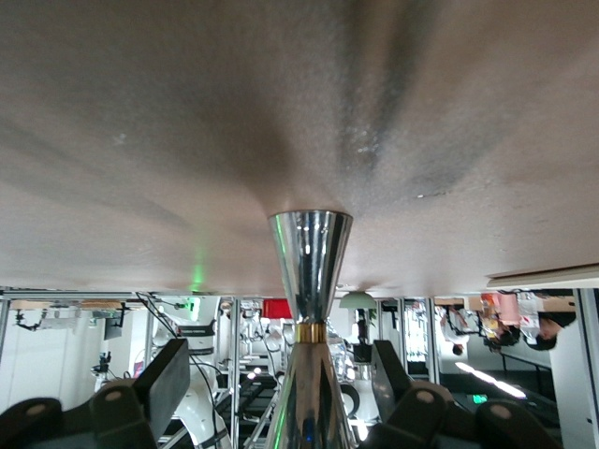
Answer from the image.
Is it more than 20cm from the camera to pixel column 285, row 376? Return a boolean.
false
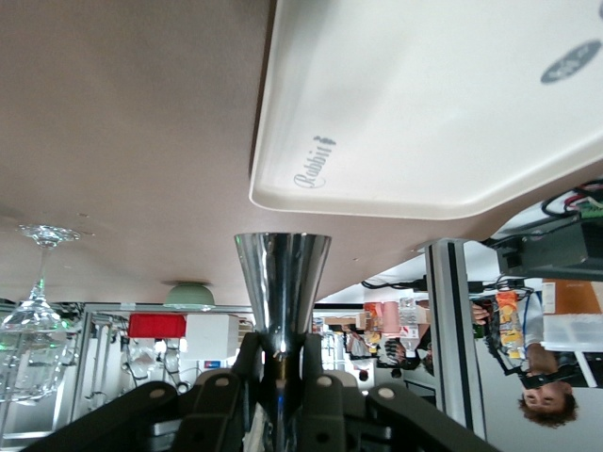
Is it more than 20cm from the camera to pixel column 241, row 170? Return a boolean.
true
